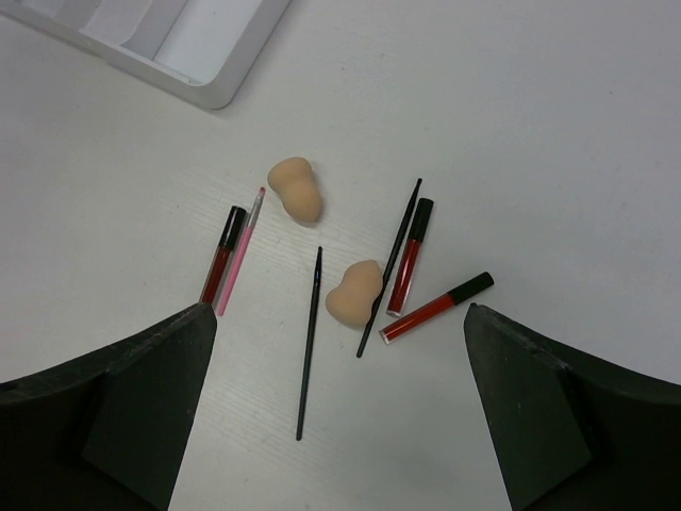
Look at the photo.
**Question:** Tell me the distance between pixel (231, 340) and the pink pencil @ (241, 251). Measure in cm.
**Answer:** approx. 7.5 cm

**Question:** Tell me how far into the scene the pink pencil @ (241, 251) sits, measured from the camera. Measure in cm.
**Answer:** approx. 36.4 cm

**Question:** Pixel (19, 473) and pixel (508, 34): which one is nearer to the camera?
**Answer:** pixel (19, 473)

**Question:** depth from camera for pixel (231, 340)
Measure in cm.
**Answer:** approx. 35.4 cm

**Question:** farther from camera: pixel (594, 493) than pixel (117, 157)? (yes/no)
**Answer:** no

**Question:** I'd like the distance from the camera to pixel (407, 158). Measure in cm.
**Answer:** approx. 37.2 cm

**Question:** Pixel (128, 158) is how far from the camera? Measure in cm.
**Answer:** approx. 38.5 cm

